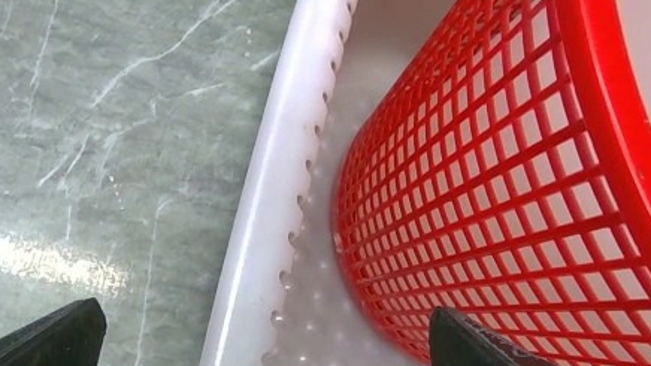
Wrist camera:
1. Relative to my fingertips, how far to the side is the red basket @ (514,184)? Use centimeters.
7.1 cm right
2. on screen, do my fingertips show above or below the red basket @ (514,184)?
Below
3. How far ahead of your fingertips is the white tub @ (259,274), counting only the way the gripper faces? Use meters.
0.018 m
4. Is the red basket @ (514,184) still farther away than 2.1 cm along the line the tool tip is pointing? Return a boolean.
True
